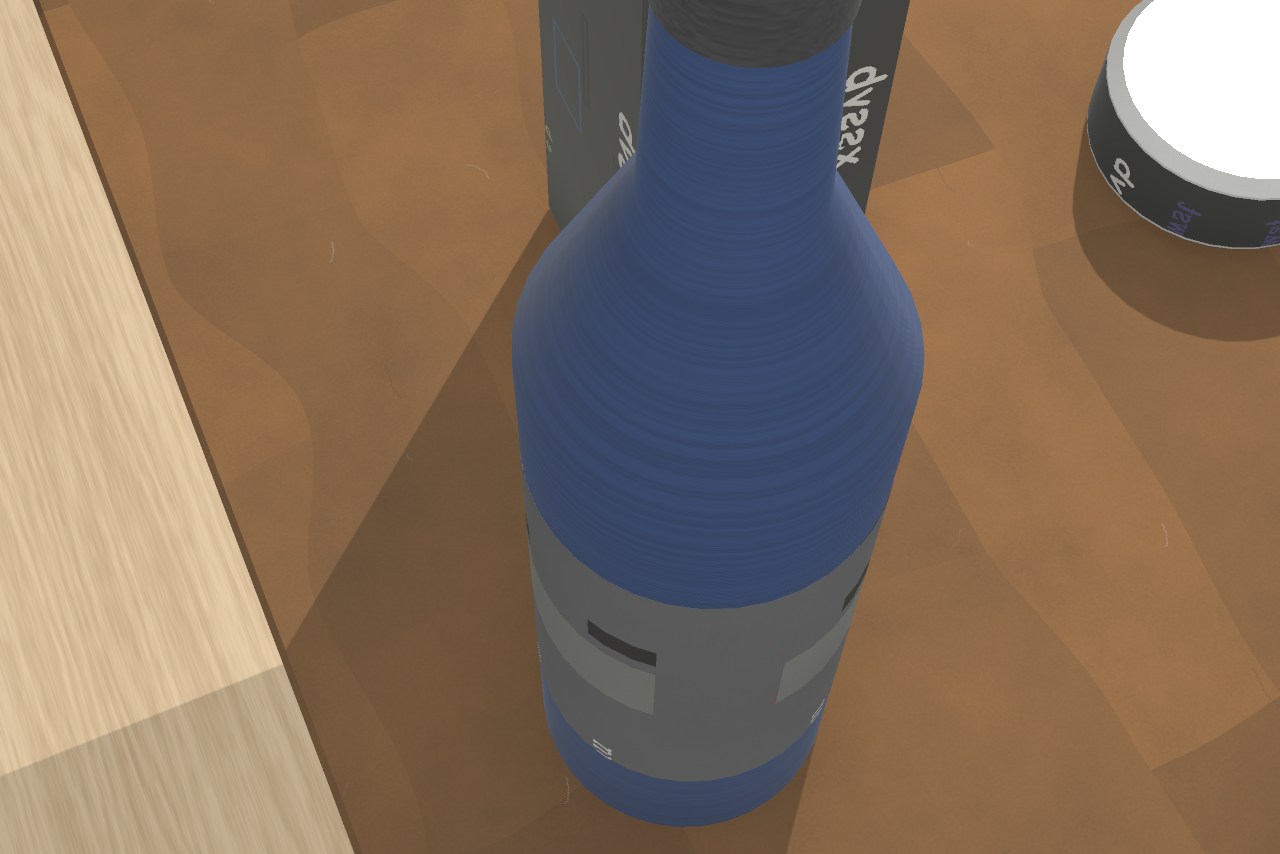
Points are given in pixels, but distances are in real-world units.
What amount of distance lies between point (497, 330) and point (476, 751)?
0.131m

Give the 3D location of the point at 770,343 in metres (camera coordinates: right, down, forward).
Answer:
(0.021, -0.013, 0.302)

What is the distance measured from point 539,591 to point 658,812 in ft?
0.320

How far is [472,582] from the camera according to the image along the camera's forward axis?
0.522 metres

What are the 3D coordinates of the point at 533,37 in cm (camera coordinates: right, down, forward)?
(-3.5, -12.8, 61.3)

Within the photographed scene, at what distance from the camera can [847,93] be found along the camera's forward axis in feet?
1.537

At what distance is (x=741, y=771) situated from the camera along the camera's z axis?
45.5 centimetres

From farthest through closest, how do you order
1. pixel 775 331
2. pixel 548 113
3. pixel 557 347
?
1. pixel 548 113
2. pixel 557 347
3. pixel 775 331

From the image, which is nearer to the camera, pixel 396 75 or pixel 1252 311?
pixel 1252 311

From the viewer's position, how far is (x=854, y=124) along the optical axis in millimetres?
482

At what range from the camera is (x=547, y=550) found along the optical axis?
37.8 cm

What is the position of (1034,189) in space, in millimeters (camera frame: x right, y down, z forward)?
(124, -75, 587)

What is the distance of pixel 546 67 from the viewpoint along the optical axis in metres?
0.515

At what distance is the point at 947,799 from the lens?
0.495m

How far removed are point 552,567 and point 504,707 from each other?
133 millimetres

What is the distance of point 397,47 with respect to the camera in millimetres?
610

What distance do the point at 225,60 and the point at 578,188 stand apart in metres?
0.148

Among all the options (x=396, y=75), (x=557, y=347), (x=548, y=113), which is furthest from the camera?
(x=396, y=75)

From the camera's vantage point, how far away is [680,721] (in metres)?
0.416

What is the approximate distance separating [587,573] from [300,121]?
0.281 m

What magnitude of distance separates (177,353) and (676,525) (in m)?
0.273

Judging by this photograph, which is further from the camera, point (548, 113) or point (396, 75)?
point (396, 75)

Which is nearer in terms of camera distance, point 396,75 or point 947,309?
point 947,309
